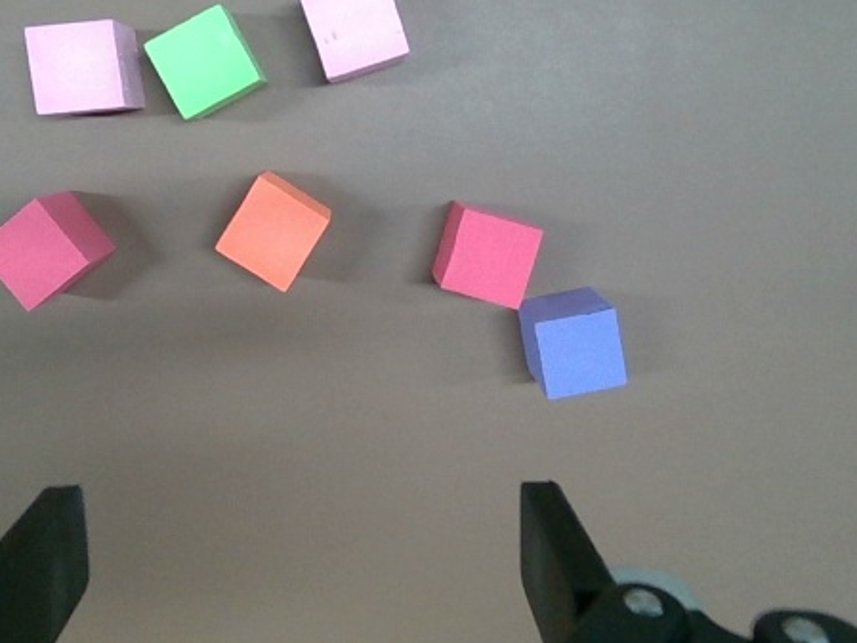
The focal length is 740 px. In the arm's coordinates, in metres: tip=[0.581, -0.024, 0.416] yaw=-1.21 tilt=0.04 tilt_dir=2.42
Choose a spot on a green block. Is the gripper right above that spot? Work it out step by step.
Green block: pixel (207, 67)
Where the gripper would land: (353, 228)
Gap right in the image ≈ -0.097 m
Gap up in the image ≈ 0.121 m
Image right, in the arm's axes = (cos(yaw), sin(yaw)) = (cos(-1.21), sin(-1.21)) = (0.353, -0.936)
Image up, in the arm's axes = (-sin(yaw), cos(yaw)) = (0.936, 0.353)
Move = gap right × image right + gap up × image up = -0.097 × (0.353, -0.936) + 0.121 × (0.936, 0.353) = (0.079, 0.134) m
Goal = tip + move = (0.581, -0.024) + (0.079, 0.134) = (0.660, 0.110) m
Distance to move = √(0.079² + 0.134²) = 0.156 m
Lined up (within 0.02 m)? 0.156 ≥ 0.02, so no
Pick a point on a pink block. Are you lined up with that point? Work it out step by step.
Pink block: pixel (50, 245)
Where the gripper would land: (353, 228)
Gap right in the image ≈ -0.215 m
Gap up in the image ≈ -0.001 m
Image right, in the arm's axes = (cos(yaw), sin(yaw)) = (cos(-1.21), sin(-1.21)) = (0.353, -0.936)
Image up, in the arm's axes = (-sin(yaw), cos(yaw)) = (0.936, 0.353)
Move = gap right × image right + gap up × image up = -0.215 × (0.353, -0.936) + (-0.001) × (0.936, 0.353) = (-0.077, 0.201) m
Goal = tip + move = (0.581, -0.024) + (-0.077, 0.201) = (0.504, 0.177) m
Distance to move = √((-0.077)² + 0.201²) = 0.215 m
Lined up (within 0.02 m)? 0.215 ≥ 0.02, so no
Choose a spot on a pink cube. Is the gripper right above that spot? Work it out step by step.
Pink cube: pixel (487, 250)
Where the gripper would land: (353, 228)
Gap right in the image ≈ 0.096 m
Gap up in the image ≈ -0.009 m
Image right, in the arm's axes = (cos(yaw), sin(yaw)) = (cos(-1.21), sin(-1.21)) = (0.353, -0.936)
Image up, in the arm's axes = (-sin(yaw), cos(yaw)) = (0.936, 0.353)
Move = gap right × image right + gap up × image up = 0.096 × (0.353, -0.936) + (-0.009) × (0.936, 0.353) = (0.025, -0.093) m
Goal = tip + move = (0.581, -0.024) + (0.025, -0.093) = (0.606, -0.117) m
Distance to move = √(0.025² + (-0.093)²) = 0.096 m
Lined up (within 0.02 m)? 0.096 ≥ 0.02, so no
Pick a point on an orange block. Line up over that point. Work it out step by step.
Orange block: pixel (279, 222)
Where the gripper would land: (353, 228)
Gap right in the image ≈ -0.049 m
Gap up in the image ≈ 0.014 m
Image right, in the arm's axes = (cos(yaw), sin(yaw)) = (cos(-1.21), sin(-1.21)) = (0.353, -0.936)
Image up, in the arm's axes = (-sin(yaw), cos(yaw)) = (0.936, 0.353)
Move = gap right × image right + gap up × image up = -0.049 × (0.353, -0.936) + 0.014 × (0.936, 0.353) = (-0.004, 0.051) m
Goal = tip + move = (0.581, -0.024) + (-0.004, 0.051) = (0.577, 0.027) m
Distance to move = √((-0.004)² + 0.051²) = 0.051 m
Already lined up (within 0.02 m)? 0.051 ≥ 0.02, so no
